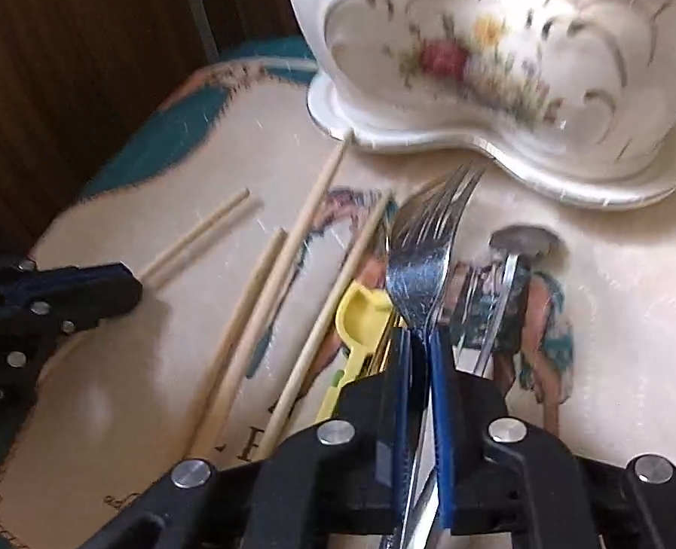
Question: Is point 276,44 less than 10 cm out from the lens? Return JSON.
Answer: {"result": false}

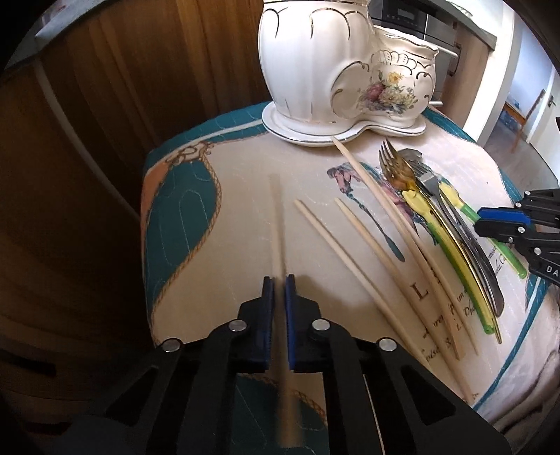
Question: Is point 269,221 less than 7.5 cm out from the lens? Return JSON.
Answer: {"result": false}

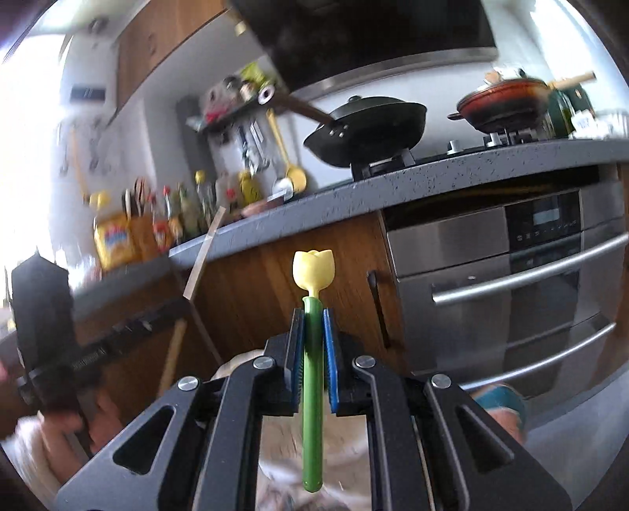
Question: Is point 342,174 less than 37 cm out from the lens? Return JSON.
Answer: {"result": false}

